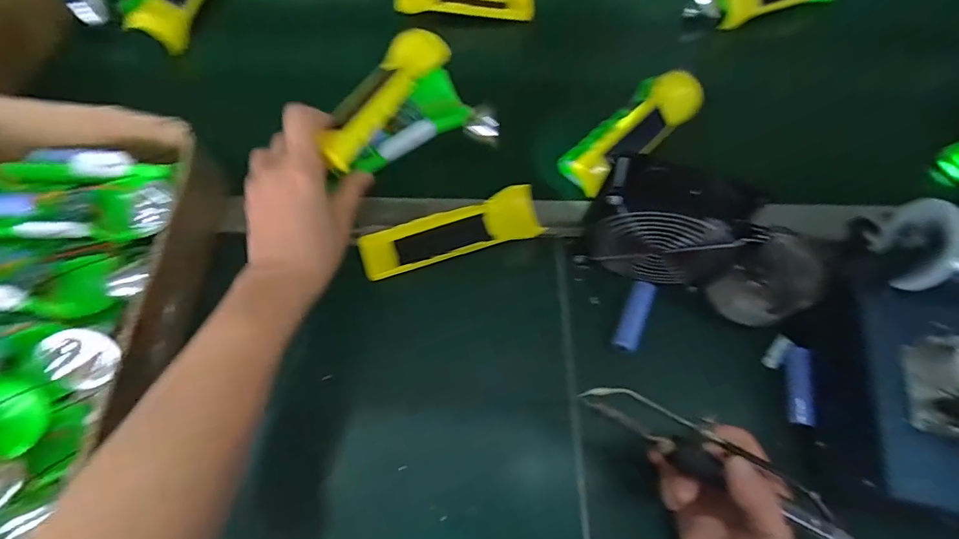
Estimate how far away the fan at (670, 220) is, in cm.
37.0
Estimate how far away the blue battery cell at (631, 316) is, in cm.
40.3
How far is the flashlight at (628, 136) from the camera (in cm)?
46.1
